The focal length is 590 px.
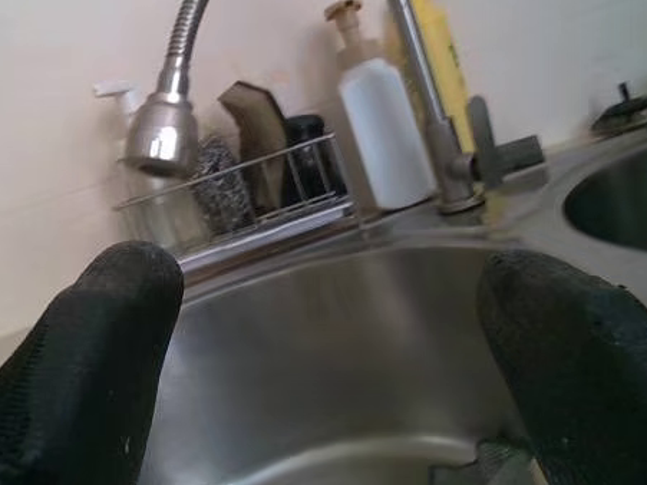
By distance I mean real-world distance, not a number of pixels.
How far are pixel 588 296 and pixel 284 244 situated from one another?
443 mm

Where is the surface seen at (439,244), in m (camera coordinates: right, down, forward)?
(0.082, 0.001, 0.421)

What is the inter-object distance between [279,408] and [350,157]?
0.223 meters

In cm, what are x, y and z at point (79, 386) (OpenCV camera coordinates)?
(-2.6, 1.5, 6.3)

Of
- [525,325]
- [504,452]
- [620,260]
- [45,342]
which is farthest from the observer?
[504,452]

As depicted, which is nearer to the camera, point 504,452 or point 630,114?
point 504,452

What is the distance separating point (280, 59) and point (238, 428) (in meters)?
0.329

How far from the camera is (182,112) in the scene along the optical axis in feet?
1.044

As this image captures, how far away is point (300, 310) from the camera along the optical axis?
47.9 cm

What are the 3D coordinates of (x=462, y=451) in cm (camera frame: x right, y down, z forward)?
(9.8, 14.7, 42.8)

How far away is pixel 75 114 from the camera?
537 millimetres

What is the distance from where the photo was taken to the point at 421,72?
45.5cm

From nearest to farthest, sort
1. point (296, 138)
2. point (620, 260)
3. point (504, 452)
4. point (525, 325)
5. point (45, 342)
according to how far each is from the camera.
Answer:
point (45, 342)
point (525, 325)
point (620, 260)
point (504, 452)
point (296, 138)

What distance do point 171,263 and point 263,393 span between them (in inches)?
15.72

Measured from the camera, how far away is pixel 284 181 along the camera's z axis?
50.7 centimetres

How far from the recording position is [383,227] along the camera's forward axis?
19.65 inches

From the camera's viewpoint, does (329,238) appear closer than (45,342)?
No

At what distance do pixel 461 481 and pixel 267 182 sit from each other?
0.272 meters

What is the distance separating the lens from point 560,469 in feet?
0.272

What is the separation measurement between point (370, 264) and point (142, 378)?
376 mm

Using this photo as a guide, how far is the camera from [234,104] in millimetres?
492

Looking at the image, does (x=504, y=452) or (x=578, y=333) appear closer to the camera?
(x=578, y=333)

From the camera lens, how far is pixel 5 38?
520mm
